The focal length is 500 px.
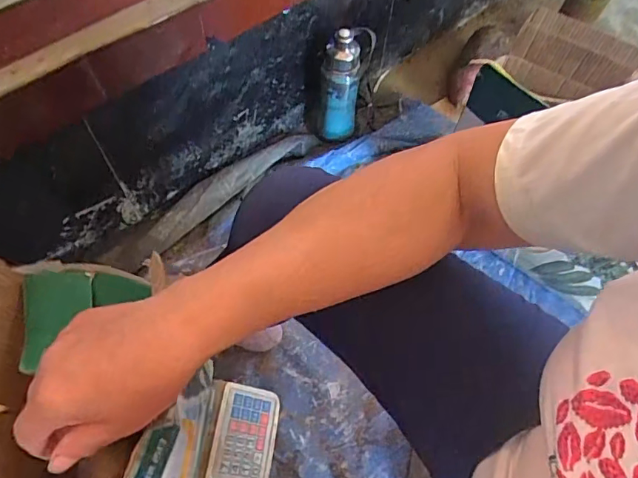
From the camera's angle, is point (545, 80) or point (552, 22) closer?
point (552, 22)

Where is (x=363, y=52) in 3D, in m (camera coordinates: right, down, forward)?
(0.074, -0.316, 0.837)

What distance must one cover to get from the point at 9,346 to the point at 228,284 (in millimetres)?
320

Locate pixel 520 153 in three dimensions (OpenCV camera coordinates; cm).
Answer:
(12.3, -5.2, 30.1)

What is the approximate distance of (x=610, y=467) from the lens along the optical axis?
0.26m

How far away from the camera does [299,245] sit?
0.30 m

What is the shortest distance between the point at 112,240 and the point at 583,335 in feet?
2.34

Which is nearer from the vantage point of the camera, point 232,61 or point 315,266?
point 315,266

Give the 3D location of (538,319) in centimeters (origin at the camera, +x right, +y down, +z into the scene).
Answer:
(20.0, 7.3, 45.1)

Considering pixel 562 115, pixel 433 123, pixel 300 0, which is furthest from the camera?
pixel 433 123

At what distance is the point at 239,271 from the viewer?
0.29 m

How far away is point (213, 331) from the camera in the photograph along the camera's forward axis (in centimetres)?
28.3

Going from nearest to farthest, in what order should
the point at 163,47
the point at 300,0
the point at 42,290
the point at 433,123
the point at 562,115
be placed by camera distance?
the point at 562,115, the point at 42,290, the point at 163,47, the point at 300,0, the point at 433,123

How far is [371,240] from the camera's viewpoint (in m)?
0.31

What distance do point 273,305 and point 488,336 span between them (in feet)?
0.80

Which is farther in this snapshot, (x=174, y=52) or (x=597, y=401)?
(x=174, y=52)

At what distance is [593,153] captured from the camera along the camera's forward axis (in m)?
0.27

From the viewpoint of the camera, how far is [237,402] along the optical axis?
0.70 meters

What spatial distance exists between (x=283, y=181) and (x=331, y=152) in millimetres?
509

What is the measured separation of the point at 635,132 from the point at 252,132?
0.71 m

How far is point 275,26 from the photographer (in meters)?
0.72

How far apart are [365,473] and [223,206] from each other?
490 millimetres

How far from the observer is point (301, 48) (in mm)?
805
